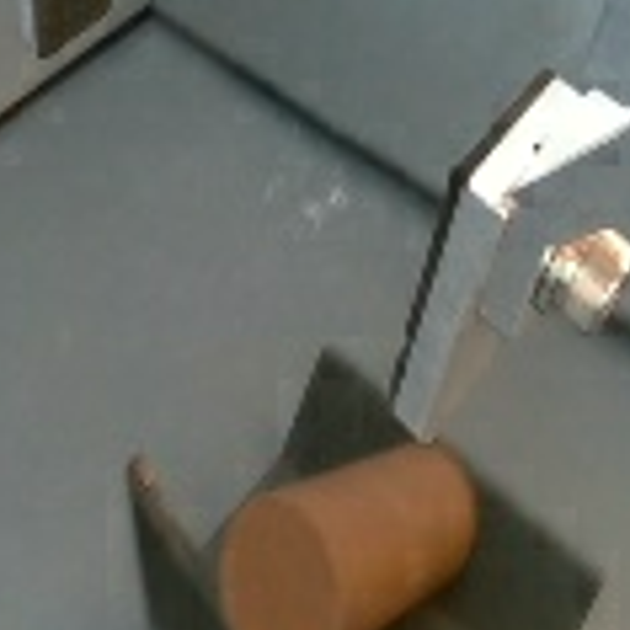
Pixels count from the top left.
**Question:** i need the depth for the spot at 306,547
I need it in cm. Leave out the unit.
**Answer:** 22.9

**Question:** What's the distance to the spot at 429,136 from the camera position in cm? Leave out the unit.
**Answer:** 44.8

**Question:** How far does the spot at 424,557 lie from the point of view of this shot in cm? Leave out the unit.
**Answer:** 27.4

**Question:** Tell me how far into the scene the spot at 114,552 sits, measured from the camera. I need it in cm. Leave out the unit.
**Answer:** 33.1

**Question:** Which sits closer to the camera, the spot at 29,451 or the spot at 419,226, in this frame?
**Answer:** spot at 29,451

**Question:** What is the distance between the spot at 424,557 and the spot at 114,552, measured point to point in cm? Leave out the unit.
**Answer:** 12.9

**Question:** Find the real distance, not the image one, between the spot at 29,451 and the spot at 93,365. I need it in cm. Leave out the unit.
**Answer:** 4.5

